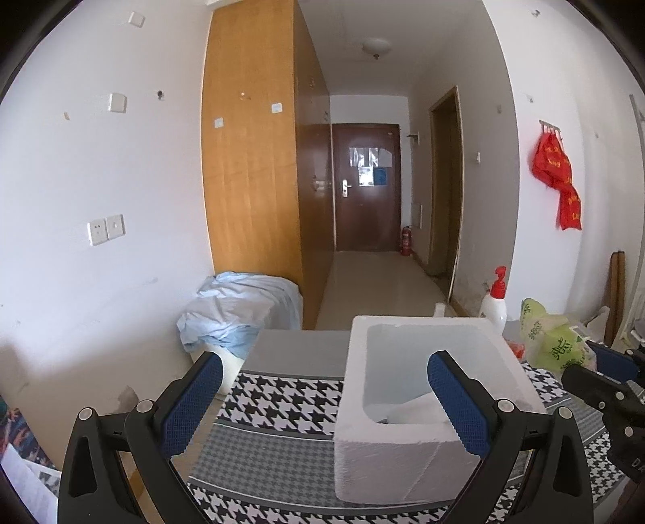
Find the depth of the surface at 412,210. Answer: ~3.48 metres
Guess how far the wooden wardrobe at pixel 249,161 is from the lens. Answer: ~1.23 metres
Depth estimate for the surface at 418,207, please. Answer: ~3.16 metres
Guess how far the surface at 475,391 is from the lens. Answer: ~0.07 metres
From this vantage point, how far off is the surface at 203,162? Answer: ~1.25 metres
